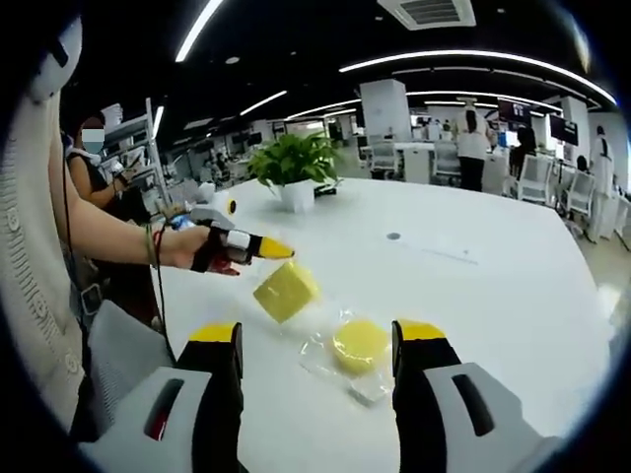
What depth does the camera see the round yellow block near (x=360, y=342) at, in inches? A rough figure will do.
The round yellow block near (x=360, y=342) sits about 10 in away.
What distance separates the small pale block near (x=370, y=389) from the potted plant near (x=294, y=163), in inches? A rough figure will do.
roughly 29 in
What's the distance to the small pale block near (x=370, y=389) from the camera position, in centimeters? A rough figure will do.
Depth: 21 cm.
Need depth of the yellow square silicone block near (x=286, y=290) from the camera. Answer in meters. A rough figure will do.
Somewhere near 0.30 m.
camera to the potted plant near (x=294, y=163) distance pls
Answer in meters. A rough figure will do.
The potted plant near (x=294, y=163) sits about 0.75 m away.
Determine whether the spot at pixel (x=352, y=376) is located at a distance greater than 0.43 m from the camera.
no
